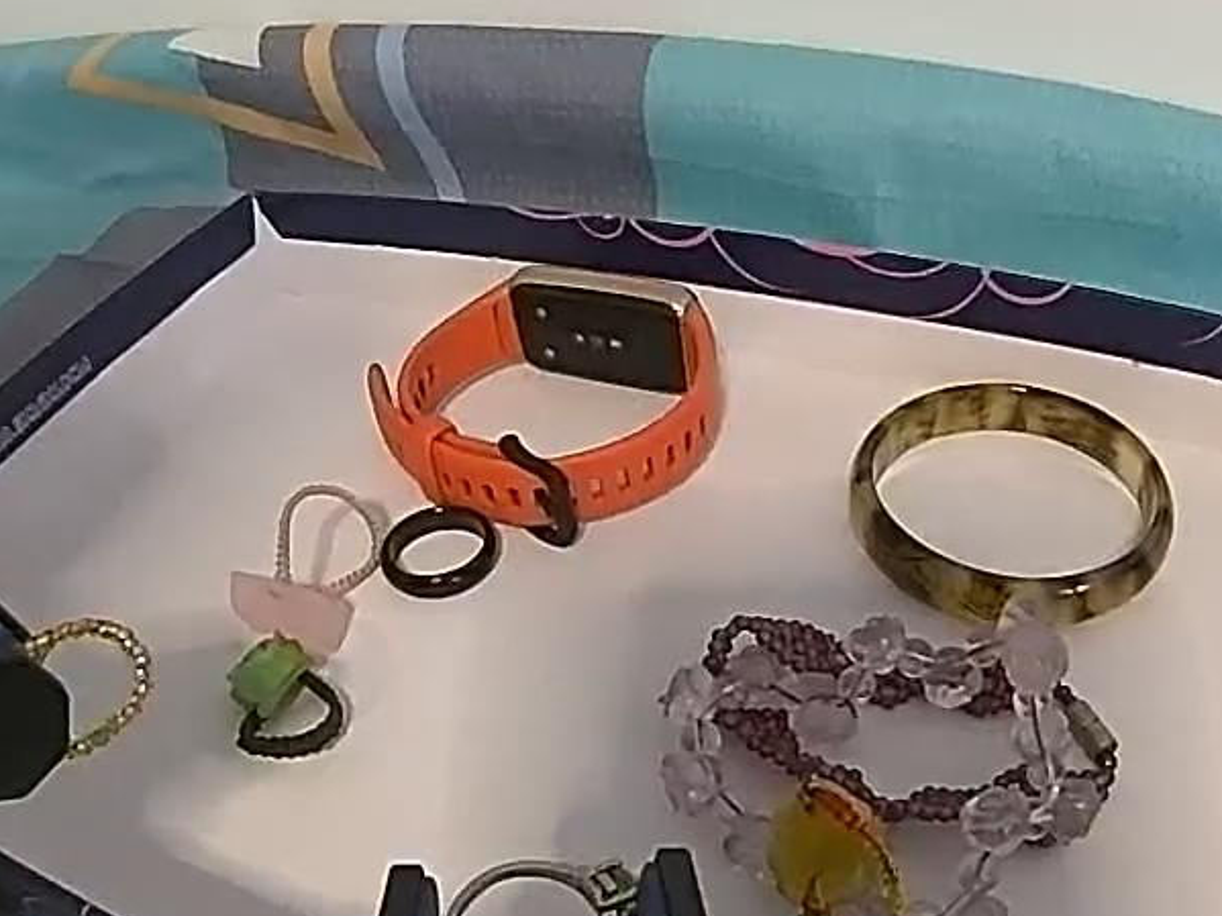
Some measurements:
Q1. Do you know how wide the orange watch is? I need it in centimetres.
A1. 6.8 centimeters

